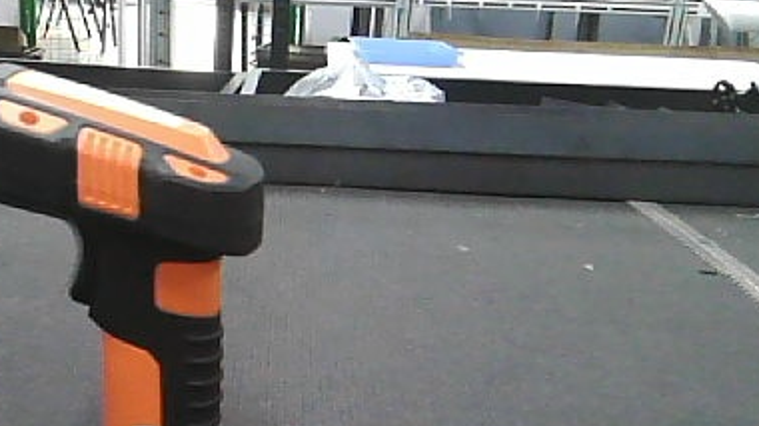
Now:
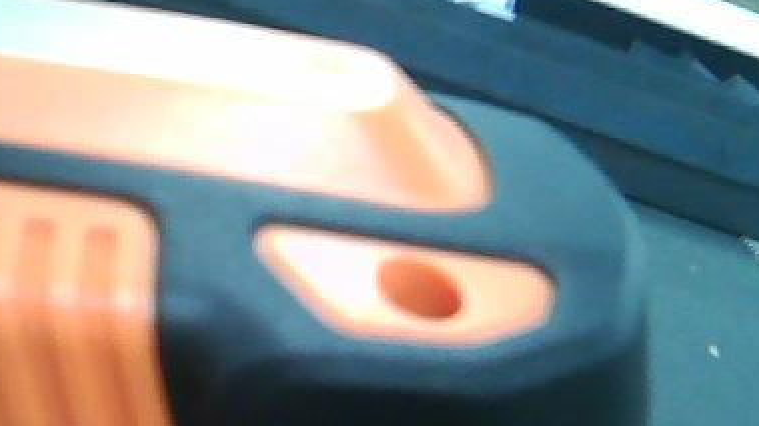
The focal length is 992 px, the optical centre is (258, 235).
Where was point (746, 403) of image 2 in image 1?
[612, 289]
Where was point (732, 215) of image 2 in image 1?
[610, 186]
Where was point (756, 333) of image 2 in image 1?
[627, 251]
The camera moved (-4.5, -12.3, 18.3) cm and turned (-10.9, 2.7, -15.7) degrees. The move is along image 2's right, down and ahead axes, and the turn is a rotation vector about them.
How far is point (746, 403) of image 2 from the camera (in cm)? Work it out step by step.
Same point in image 1: (612, 289)
Lens distortion: small
Corrected for the turn = (612, 289) rotated by (10.9, -2.7, 15.7) degrees = (558, 189)
Disparity in y = 189 - 403 = -214 px
Pixels from centre = 189 - 235 = -46 px
Depth = (focal length * move down - pixels from centre * move ahead) / disparity = (992 * (-12.3) - (-46) * 18.3) / (-214) = (-12201.6 - (-841.8)) / (-214) = -11359.8 / (-214) = 53.1 cm
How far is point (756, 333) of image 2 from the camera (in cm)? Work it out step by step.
Same point in image 1: (627, 251)
Lens distortion: small
Corrected for the turn = (627, 251) rotated by (10.9, -2.7, 15.7) degrees = (585, 157)
Disparity in y = 157 - 333 = -176 px
Pixels from centre = 157 - 235 = -78 px
Depth = (focal length * move down - pixels from centre * move ahead) / disparity = (992 * (-12.3) - (-78) * 18.3) / (-176) = (-12201.6 - (-1427.4)) / (-176) = -10774.2 / (-176) = 61.2 cm
